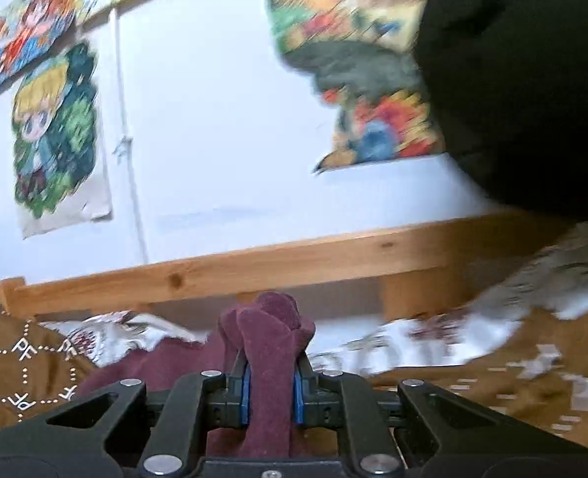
> For this image, determine the depth of the point at column 126, row 307. Report lengths in millimeters. Leave out the unit.
510
> How far off is the point at column 352, row 42 from whoever took this picture in millimeters? Leave out the unit.
477
> Compare the point at column 214, row 287 with the point at column 78, row 129: which one is closer to the camera?
point at column 214, row 287
> Tell me the distance from the camera to the point at column 9, row 85. Report lengths in millimeters. Leave out the unit.
589
> what's the real distance the point at column 214, row 287 to the point at column 9, row 85
Report lengths in millimeters. Leave out the unit.
676
> What's the camera depth reading for the point at column 365, row 179 in millimeters? Leave out the unit.
502
> What is the depth value of the point at column 28, row 58 in millimeters? Leave out the unit.
560
> how far is it the point at column 365, row 179 to the point at column 28, row 58
Report lengths in millimeters. Leave out the unit.
718
